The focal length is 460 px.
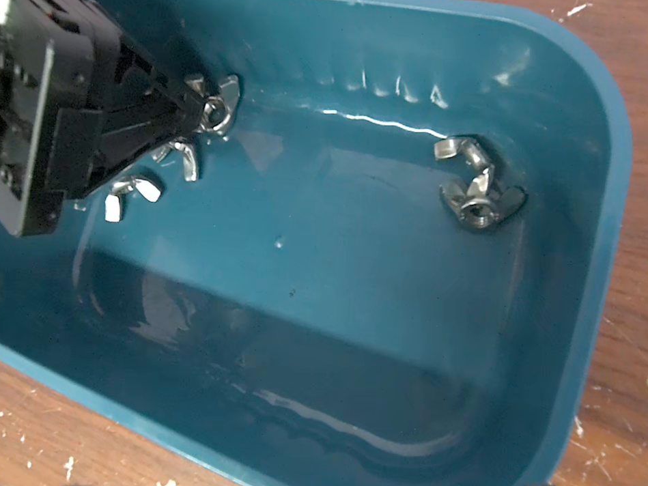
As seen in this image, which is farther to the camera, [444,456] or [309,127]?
[309,127]

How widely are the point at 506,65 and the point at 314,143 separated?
0.312ft

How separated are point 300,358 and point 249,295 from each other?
0.039 meters

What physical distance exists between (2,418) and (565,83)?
0.305 meters

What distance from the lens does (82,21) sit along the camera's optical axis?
14.6cm

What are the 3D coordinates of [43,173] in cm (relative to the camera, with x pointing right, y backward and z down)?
(-9.3, -14.5, -2.2)

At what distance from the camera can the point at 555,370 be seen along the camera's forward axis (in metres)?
0.143

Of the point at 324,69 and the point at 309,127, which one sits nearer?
the point at 324,69

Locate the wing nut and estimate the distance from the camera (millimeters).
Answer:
(215, 110), 247 millimeters

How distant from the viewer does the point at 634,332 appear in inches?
7.60

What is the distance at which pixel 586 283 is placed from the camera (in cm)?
13.9

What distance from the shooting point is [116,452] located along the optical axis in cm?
22.2

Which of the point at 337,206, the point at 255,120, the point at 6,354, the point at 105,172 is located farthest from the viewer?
the point at 255,120

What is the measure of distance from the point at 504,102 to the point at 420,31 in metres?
0.043

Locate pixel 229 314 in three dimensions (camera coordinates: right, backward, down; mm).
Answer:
(-47, -224, 33)

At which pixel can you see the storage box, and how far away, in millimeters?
(321, 282), 219 millimeters

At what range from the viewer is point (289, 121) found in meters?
0.242

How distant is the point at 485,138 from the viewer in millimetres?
211

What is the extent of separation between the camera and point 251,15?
194 mm
